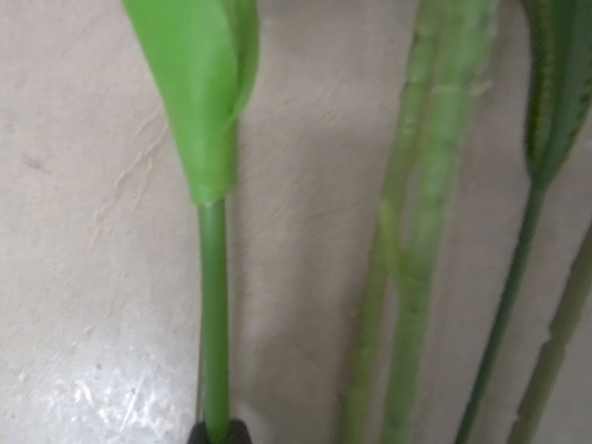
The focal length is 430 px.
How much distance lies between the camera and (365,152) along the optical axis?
0.110 metres

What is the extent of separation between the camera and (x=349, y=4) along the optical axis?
108 mm

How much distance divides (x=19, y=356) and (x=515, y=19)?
0.502 ft

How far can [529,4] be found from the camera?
0.107m

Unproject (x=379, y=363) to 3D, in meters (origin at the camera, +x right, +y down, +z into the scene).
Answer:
(0.020, 0.033, 0.114)

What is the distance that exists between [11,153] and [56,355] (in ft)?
0.184

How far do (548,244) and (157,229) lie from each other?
95mm

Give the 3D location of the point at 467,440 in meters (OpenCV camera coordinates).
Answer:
(0.040, 0.049, 0.115)

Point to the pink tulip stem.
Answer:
[214,307]

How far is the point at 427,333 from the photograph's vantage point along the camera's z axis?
113 millimetres

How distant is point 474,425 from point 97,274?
10.3 centimetres

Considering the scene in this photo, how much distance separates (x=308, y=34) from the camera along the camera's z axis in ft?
0.356

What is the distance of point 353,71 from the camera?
10.9 cm

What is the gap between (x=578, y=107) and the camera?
0.108m

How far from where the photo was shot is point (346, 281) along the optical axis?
0.369 ft
